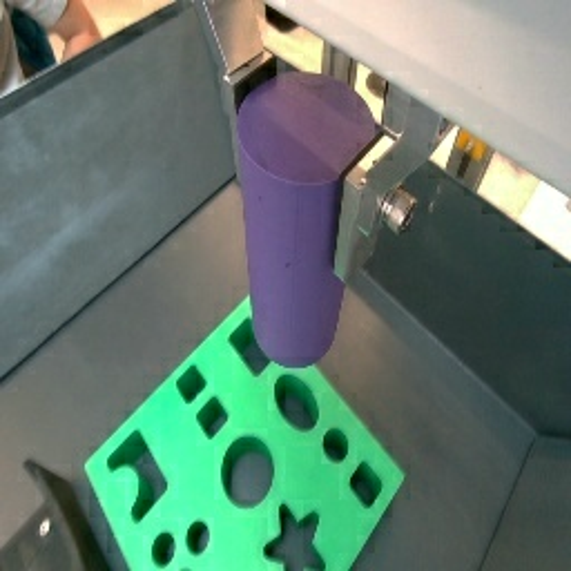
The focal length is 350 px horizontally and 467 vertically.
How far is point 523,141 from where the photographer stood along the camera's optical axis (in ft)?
0.219

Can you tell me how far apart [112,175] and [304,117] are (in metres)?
0.457

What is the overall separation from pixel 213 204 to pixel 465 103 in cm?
52.5

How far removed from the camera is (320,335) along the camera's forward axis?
0.546 feet

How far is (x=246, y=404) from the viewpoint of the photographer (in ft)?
1.226

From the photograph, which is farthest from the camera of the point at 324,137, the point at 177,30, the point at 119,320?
the point at 177,30

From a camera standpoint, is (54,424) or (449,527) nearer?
(449,527)

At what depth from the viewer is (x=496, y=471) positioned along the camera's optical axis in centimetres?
38.8

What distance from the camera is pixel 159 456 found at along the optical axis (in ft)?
1.153

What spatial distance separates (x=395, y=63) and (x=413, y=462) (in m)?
0.388

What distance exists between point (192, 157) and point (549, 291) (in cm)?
48.6

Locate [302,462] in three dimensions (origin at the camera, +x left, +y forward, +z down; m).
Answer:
(-0.023, 0.347, 0.133)

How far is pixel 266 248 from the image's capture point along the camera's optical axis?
0.134 metres

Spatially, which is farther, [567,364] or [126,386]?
[126,386]

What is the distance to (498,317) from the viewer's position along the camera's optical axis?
383mm

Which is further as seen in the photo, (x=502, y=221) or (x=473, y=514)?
(x=473, y=514)

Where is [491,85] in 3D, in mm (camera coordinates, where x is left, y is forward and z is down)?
(-41, 67, -29)

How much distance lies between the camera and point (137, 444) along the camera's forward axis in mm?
380

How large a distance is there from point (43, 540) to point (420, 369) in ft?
1.472

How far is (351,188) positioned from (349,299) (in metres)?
0.386

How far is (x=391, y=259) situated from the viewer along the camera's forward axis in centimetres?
46.0

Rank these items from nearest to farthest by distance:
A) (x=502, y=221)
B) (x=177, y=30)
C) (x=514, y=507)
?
(x=502, y=221) < (x=514, y=507) < (x=177, y=30)

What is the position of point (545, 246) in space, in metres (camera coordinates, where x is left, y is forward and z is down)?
(-0.250, 0.324, -0.027)
